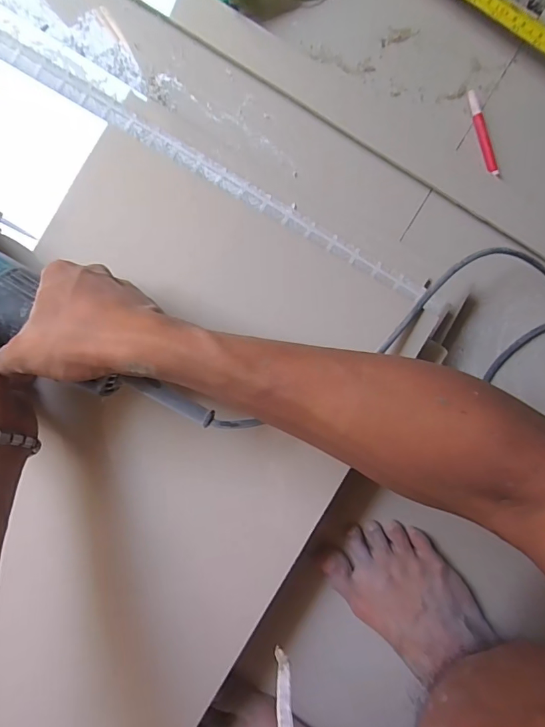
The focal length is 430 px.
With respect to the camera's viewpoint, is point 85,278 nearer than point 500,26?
Yes

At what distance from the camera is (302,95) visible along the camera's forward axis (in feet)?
1.492

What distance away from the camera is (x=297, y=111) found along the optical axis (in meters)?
0.456

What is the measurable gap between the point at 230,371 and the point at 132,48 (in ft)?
1.366

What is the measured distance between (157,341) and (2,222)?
0.308 m

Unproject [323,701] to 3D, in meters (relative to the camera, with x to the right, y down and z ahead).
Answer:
(0.053, 0.349, 0.441)

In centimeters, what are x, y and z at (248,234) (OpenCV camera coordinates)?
(-2.2, -11.9, 39.3)

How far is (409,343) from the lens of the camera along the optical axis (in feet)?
1.226

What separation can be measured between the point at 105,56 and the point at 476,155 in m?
0.406

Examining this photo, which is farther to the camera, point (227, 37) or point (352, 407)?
point (227, 37)

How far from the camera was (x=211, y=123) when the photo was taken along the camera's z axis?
1.466 feet

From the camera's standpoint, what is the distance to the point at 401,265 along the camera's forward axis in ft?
1.371

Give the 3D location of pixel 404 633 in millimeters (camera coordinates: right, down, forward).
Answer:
(130, 265, 421)

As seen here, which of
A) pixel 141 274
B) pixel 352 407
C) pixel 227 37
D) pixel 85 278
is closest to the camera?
pixel 352 407

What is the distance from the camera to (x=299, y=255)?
39.8 centimetres

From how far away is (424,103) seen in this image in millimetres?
454

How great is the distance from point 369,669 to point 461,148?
0.547 meters

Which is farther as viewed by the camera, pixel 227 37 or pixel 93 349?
pixel 227 37

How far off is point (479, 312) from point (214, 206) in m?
0.288

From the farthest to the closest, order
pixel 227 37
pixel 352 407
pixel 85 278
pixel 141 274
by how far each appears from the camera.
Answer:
pixel 227 37
pixel 141 274
pixel 85 278
pixel 352 407

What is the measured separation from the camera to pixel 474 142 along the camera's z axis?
451 mm

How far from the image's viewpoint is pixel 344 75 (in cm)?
45.3

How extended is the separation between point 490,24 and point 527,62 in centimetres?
5.6
